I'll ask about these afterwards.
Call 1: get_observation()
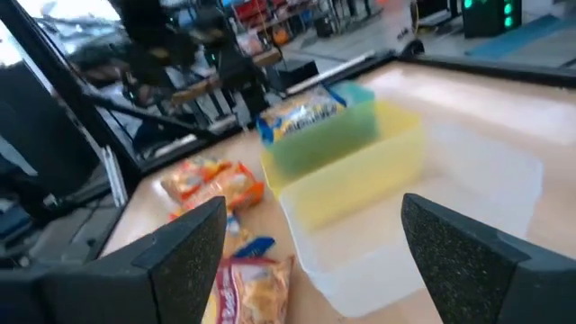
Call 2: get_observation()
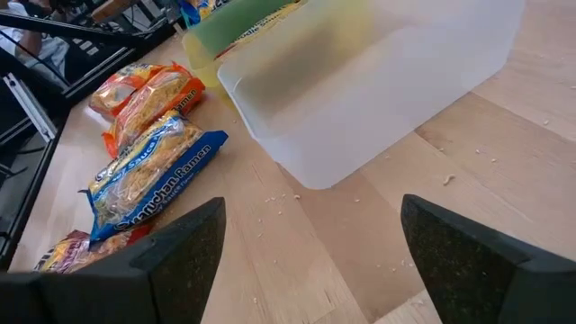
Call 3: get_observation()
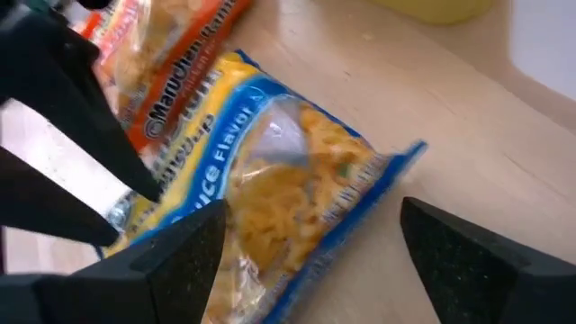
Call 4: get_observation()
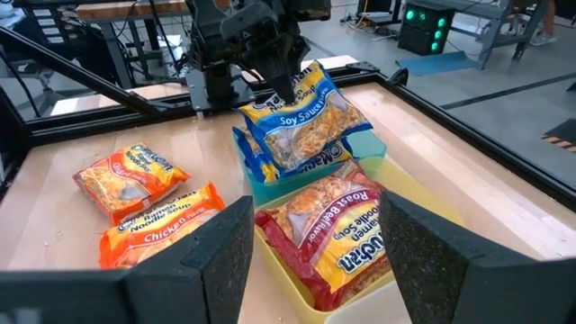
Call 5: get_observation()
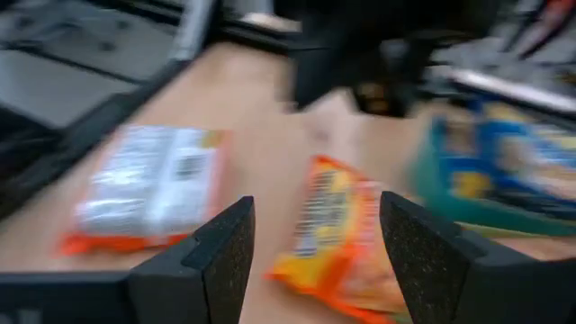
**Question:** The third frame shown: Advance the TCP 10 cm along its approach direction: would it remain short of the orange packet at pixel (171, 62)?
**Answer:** No.

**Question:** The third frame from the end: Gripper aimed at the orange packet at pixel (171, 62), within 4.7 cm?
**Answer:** No.

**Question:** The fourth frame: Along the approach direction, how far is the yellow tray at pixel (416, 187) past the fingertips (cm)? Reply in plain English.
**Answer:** About 20.9 cm along the axis.

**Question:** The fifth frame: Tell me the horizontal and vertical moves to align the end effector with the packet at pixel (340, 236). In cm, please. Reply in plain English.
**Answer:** Just 3.2 cm right and 8.1 cm down.

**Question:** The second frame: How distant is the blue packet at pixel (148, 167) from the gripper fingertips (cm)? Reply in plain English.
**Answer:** It measures 20.7 cm.

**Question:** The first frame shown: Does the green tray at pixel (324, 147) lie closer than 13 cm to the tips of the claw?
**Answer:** No.

